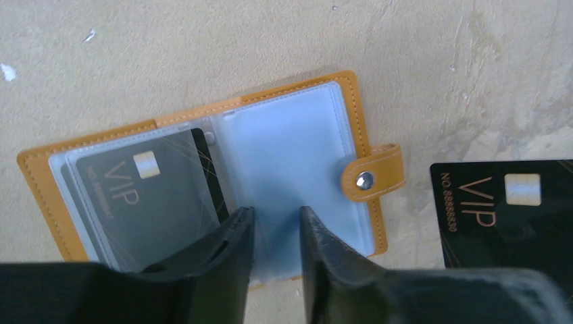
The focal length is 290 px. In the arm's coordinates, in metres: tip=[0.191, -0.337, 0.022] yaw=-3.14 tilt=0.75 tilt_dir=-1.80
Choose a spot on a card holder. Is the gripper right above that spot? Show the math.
Card holder: pixel (297, 154)
Going straight down, the gripper lands at: (275, 213)
Error right in the picture ≈ 0.010 m
Error up in the picture ≈ 0.030 m
Picture right, in the arm's axes = (cos(yaw), sin(yaw)) = (cos(-3.14), sin(-3.14)) = (-1.000, -0.002)
Picture up, in the arm's axes = (-sin(yaw), cos(yaw)) = (0.002, -1.000)
Move = error right × picture right + error up × picture up = 0.010 × (-1.000, -0.002) + 0.030 × (0.002, -1.000) = (-0.010, -0.030) m
New position = tip + move = (0.191, -0.337) + (-0.010, -0.030) = (0.181, -0.367) m
Length of the move = √((-0.010)² + (-0.030)²) = 0.032 m
Lined up (within 0.02 m)? 0.032 ≥ 0.02, so no
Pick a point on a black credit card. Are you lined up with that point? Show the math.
Black credit card: pixel (150, 181)
Going straight down, the gripper lands at: (275, 213)
Error right in the picture ≈ -0.058 m
Error up in the picture ≈ 0.018 m
Picture right, in the arm's axes = (cos(yaw), sin(yaw)) = (cos(-3.14), sin(-3.14)) = (-1.000, -0.002)
Picture up, in the arm's axes = (-sin(yaw), cos(yaw)) = (0.002, -1.000)
Move = error right × picture right + error up × picture up = -0.058 × (-1.000, -0.002) + 0.018 × (0.002, -1.000) = (0.058, -0.018) m
New position = tip + move = (0.191, -0.337) + (0.058, -0.018) = (0.249, -0.355) m
Length of the move = √(0.058² + (-0.018)²) = 0.061 m
Lined up (within 0.02 m)? 0.061 ≥ 0.02, so no
